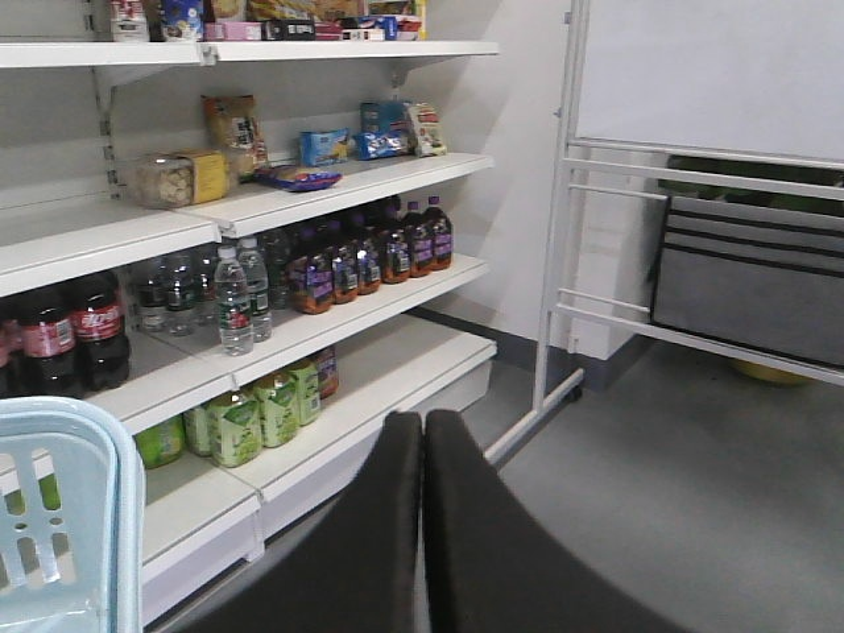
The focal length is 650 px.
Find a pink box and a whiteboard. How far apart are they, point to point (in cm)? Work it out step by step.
Pink box: at (218, 32), depth ≈ 114.8 cm
Whiteboard: at (740, 75), depth ≈ 121.2 cm
Gap in the image plane ≈ 94.7 cm
Depth gap = 121.2 - 114.8 = 6.4 cm
Straight-line distance = √(gap in the image plane² + depth gap²) = √(94.7² + 6.4²) = 94.9 cm
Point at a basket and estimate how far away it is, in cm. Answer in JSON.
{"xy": [71, 474], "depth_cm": 33.1}
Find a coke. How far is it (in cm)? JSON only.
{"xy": [103, 350], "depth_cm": 114.9}
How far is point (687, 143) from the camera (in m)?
1.304
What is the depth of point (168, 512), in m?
1.247
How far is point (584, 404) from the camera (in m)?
1.917
